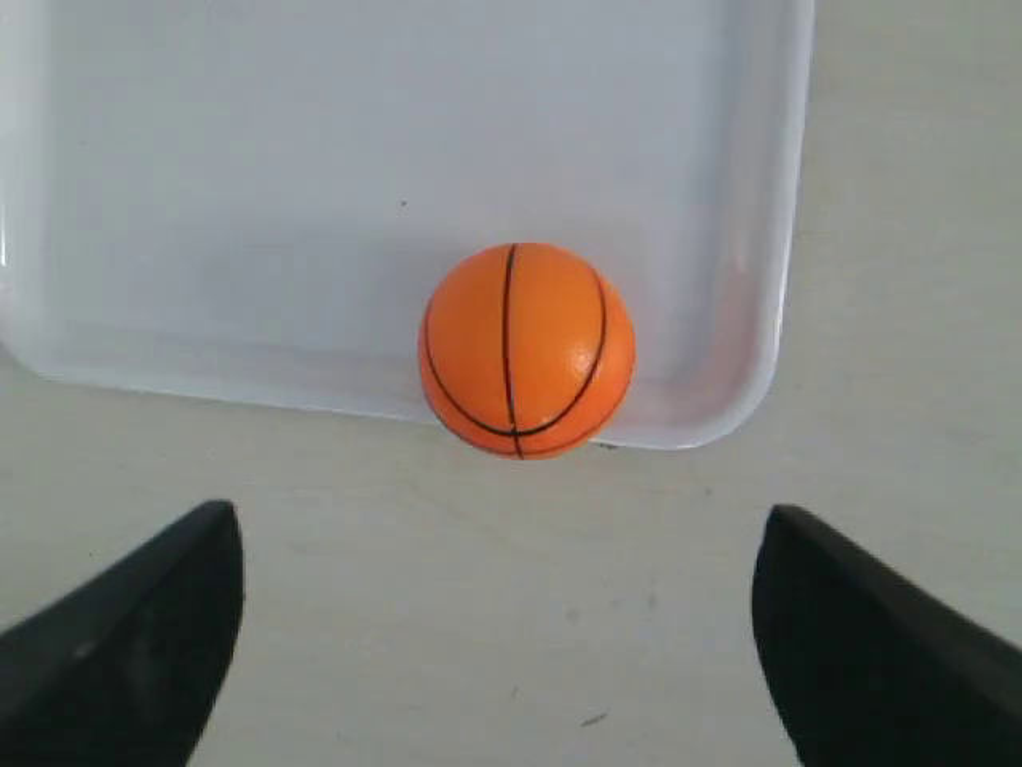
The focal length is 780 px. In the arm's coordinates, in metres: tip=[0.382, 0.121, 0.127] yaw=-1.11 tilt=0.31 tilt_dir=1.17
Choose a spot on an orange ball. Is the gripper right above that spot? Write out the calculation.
Orange ball: at (527, 339)
Where the gripper would land: (567, 439)
Error right in the picture ≈ -0.010 m
Error up in the picture ≈ 0.026 m
Picture right, in the arm's axes = (cos(yaw), sin(yaw)) = (cos(-1.11), sin(-1.11)) = (0.445, -0.896)
Picture up, in the arm's axes = (-sin(yaw), cos(yaw)) = (0.896, 0.445)
Move = error right × picture right + error up × picture up = -0.010 × (0.445, -0.896) + 0.026 × (0.896, 0.445) = (0.019, 0.021) m
Target = tip + move = (0.382, 0.121) + (0.019, 0.021) = (0.401, 0.142) m
Length of the move = √(0.019² + 0.021²) = 0.028 m
Lined up (within 0.02 m)? 0.028 ≥ 0.02, so no
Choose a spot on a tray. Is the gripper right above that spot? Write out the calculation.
Tray: at (246, 182)
Where the gripper would land: (567, 439)
Error right in the picture ≈ -0.117 m
Error up in the picture ≈ 0.068 m
Picture right, in the arm's axes = (cos(yaw), sin(yaw)) = (cos(-1.11), sin(-1.11)) = (0.445, -0.896)
Picture up, in the arm's axes = (-sin(yaw), cos(yaw)) = (0.896, 0.445)
Move = error right × picture right + error up × picture up = -0.117 × (0.445, -0.896) + 0.068 × (0.896, 0.445) = (0.009, 0.135) m
Target = tip + move = (0.382, 0.121) + (0.009, 0.135) = (0.391, 0.256) m
Length of the move = √(0.009² + 0.135²) = 0.135 m
Lined up (within 0.02 m)? 0.135 ≥ 0.02, so no
